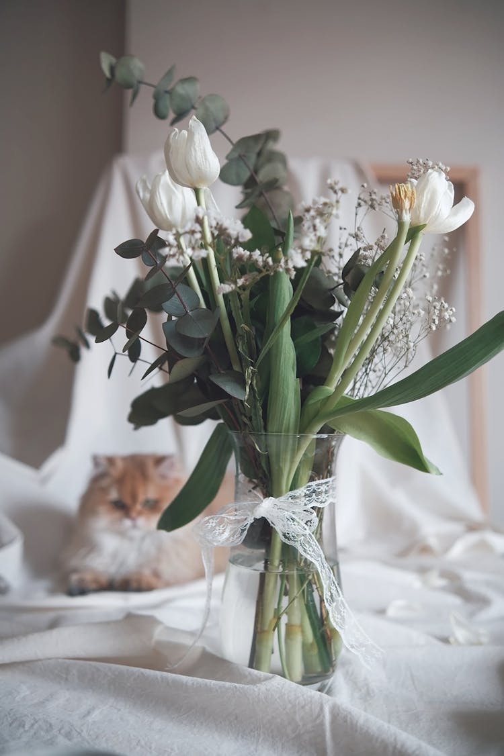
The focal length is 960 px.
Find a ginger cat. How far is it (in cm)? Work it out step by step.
Location: (132, 528)
Opposite edges: (103, 589), (168, 456)
Size in pixels = sqrt((168 - 103)^2 + (589 - 456)^2) = 148 px
Physical size ≈ 20.8 cm
Depth = focal length * physical size / size in pixels = 960 * 20.8 / 148 = 134.9 cm
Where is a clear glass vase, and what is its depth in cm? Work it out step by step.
Location: (277, 567)
Opposite edges: (280, 673), (284, 436)
Size in pixels = sqrt((284 - 280)^2 + (673 - 436)^2) = 237 px
Physical size ≈ 19.5 cm
Depth = focal length * physical size / size in pixels = 960 * 19.5 / 237 = 79.0 cm
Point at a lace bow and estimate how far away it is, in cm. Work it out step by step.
Location: (291, 534)
Opposite edges: (232, 503), (381, 652)
Size in pixels = sqrt((381 - 232)^2 + (652 - 503)^2) = 211 px
Physical size ≈ 16.9 cm
Depth = focal length * physical size / size in pixels = 960 * 16.9 / 211 = 76.9 cm
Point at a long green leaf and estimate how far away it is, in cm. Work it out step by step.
Location: (436, 371)
Opposite edges: (321, 421), (502, 335)
Size in pixels = sqrt((502 - 321)^2 + (421 - 335)^2) = 200 px
Physical size ≈ 15.3 cm
Depth = focal length * physical size / size in pixels = 960 * 15.3 / 200 = 73.4 cm
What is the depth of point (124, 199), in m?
1.632
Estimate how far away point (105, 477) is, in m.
1.374
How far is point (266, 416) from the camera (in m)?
0.790
